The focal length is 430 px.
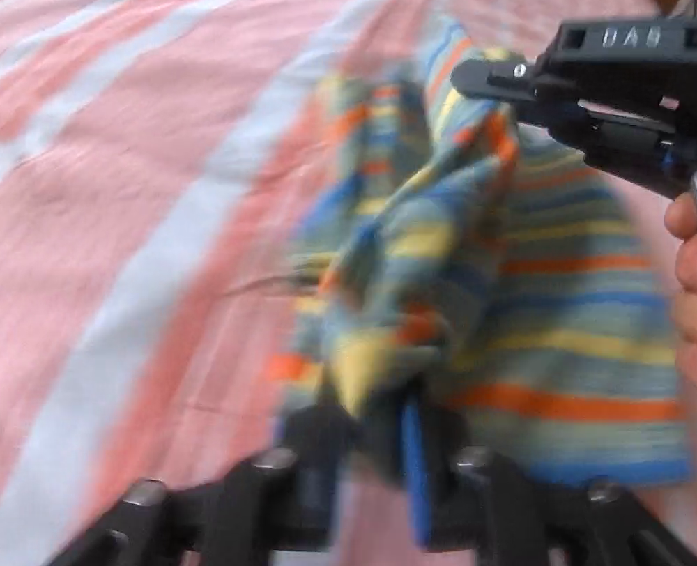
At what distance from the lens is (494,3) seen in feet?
1.944

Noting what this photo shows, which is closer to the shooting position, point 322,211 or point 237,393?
point 237,393

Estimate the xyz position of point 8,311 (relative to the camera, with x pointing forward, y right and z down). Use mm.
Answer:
(122, -126, 12)

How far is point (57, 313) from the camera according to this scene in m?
0.130

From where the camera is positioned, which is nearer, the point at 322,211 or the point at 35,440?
the point at 35,440

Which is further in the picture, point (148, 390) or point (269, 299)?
point (269, 299)

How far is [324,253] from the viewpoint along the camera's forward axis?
0.501 feet

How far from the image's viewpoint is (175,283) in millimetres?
152

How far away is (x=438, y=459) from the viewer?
0.261 ft

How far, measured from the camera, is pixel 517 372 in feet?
0.494

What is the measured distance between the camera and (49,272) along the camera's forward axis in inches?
5.36

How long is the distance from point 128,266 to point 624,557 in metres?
0.170

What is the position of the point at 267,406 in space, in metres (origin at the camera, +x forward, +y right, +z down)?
(0.137, -0.027, 0.041)

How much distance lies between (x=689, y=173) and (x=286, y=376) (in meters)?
0.165

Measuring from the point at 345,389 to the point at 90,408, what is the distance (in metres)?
0.084

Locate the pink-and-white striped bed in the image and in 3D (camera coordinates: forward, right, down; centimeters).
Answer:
[95,117], at (18.4, -13.3, -8.4)

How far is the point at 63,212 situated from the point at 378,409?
0.149m

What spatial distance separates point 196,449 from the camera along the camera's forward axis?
0.122m
